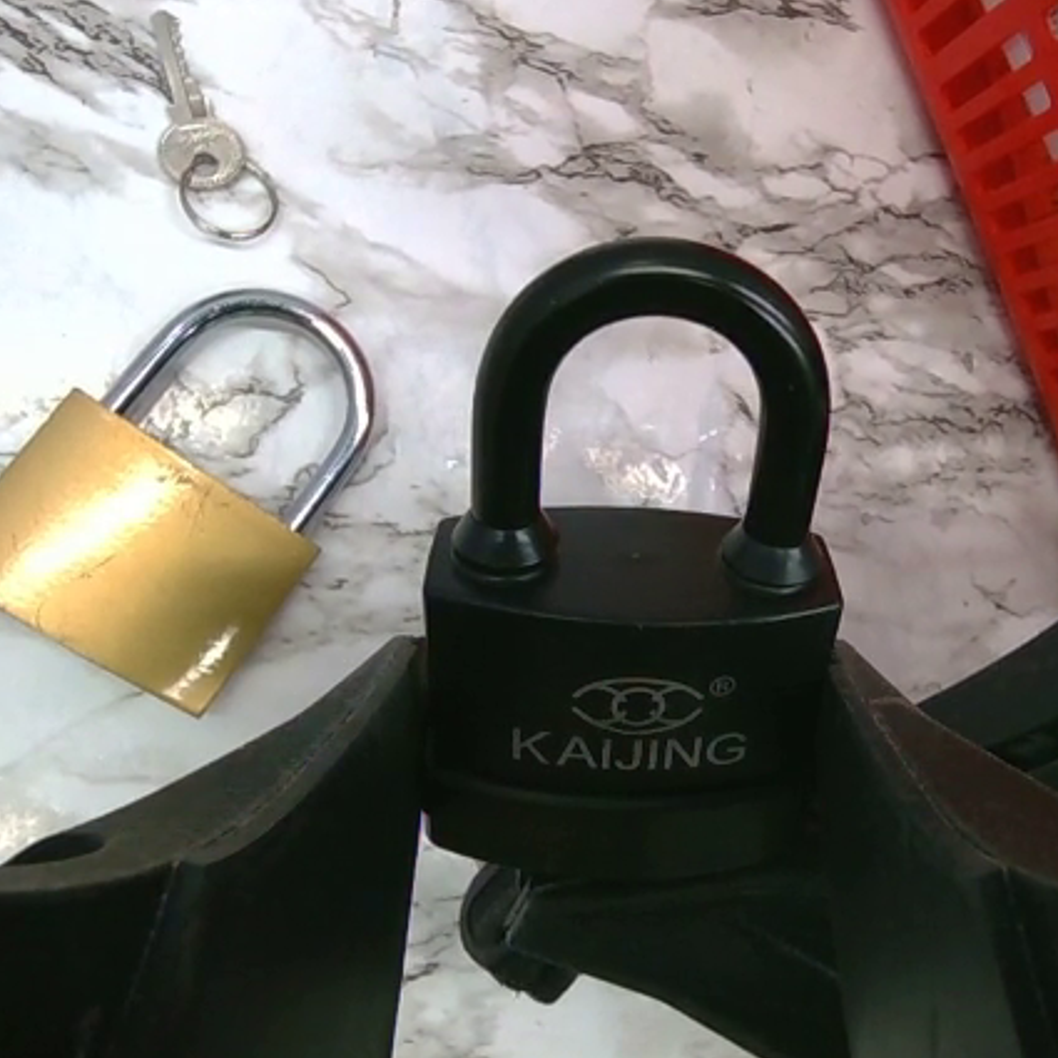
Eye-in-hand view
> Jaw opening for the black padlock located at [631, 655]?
I'd say 2.1 inches.
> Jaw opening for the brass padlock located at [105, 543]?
I'd say 2.5 inches.
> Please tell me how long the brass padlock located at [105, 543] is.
It's 3.9 inches long.
